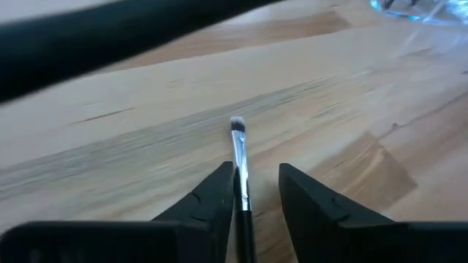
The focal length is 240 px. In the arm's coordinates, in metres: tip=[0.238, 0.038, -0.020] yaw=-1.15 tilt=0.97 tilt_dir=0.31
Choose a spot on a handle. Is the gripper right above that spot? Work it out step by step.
Handle: at (245, 237)
Going straight down, the gripper lands at: (257, 175)
Gap right in the picture ≈ -0.007 m
Gap up in the picture ≈ -0.028 m
Picture right, in the arm's axes = (cos(yaw), sin(yaw)) = (cos(-1.15), sin(-1.15)) = (0.408, -0.913)
Picture up, in the arm's axes = (-sin(yaw), cos(yaw)) = (0.913, 0.408)
Move = gap right × picture right + gap up × picture up = -0.007 × (0.408, -0.913) + (-0.028) × (0.913, 0.408) = (-0.028, -0.005) m
Target = tip + move = (0.238, 0.038) + (-0.028, -0.005) = (0.210, 0.033) m
Length of the move = √((-0.028)² + (-0.005)²) = 0.028 m
Lined up (within 0.02 m)? 0.028 ≥ 0.02, so no
